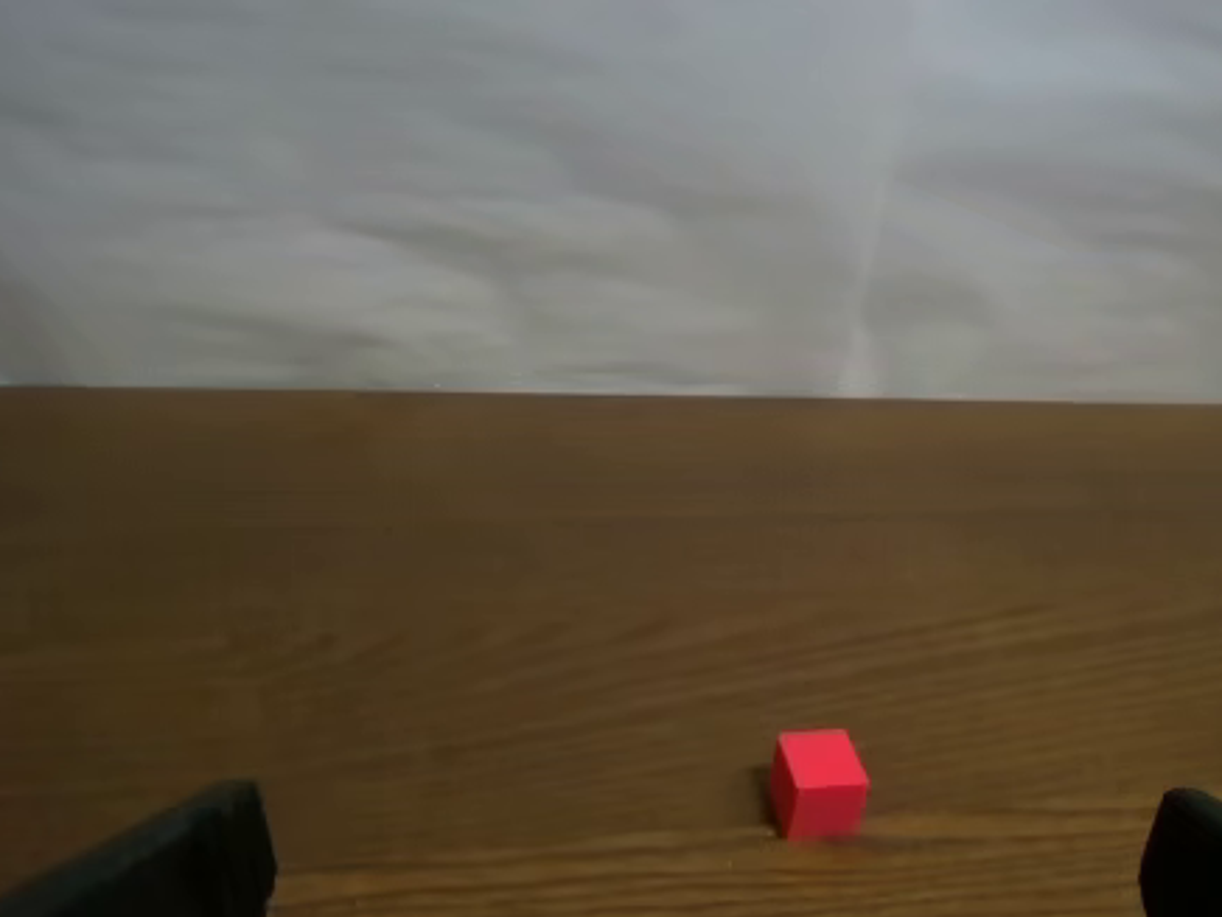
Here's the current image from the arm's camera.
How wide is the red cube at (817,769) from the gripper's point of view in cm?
3.3 centimetres

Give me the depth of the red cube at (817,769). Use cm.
31.5 centimetres

